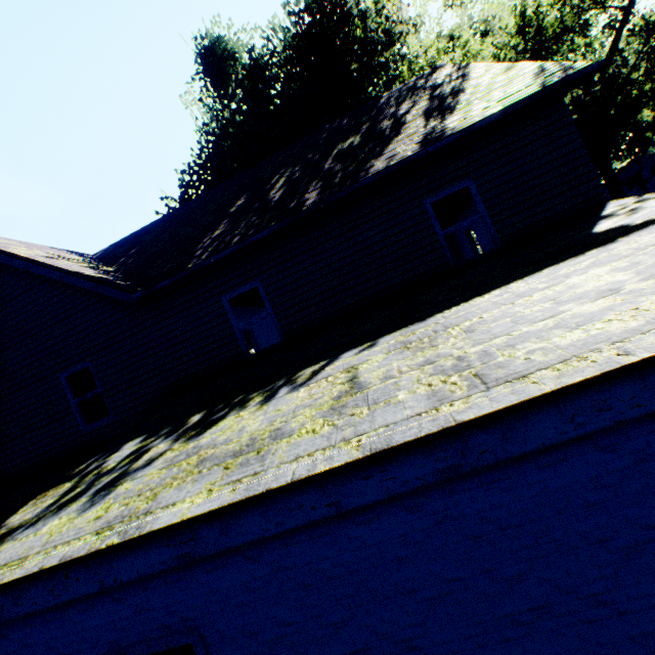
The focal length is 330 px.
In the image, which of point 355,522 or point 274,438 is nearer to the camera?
point 355,522

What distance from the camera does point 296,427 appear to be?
9.86ft

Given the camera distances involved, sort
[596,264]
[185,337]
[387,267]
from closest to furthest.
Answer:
[596,264] → [387,267] → [185,337]

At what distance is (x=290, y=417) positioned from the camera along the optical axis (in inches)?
130

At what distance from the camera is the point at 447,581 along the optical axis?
225 cm

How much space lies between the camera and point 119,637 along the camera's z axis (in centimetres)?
272

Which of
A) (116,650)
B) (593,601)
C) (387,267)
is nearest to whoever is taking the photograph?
(593,601)

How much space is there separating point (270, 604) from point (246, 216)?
8000mm

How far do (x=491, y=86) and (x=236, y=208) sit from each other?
6998 mm

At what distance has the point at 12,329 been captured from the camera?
8789 millimetres

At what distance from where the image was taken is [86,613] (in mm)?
2760

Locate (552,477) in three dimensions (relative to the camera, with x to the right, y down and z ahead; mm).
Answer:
(1443, 963, 2104)

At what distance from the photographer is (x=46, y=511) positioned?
3871mm

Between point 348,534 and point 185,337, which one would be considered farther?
point 185,337

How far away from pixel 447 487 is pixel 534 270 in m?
3.35

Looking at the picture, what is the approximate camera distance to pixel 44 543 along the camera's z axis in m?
3.04

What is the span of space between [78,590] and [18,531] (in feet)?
5.50

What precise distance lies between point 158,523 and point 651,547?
333cm

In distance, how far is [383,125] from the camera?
29.8 feet

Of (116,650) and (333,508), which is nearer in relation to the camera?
(333,508)

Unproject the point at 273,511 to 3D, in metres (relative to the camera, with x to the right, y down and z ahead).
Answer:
(-0.39, 1.33, 2.37)

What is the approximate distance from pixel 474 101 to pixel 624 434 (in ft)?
25.8

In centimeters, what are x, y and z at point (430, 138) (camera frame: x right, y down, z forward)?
(214, -393, 682)
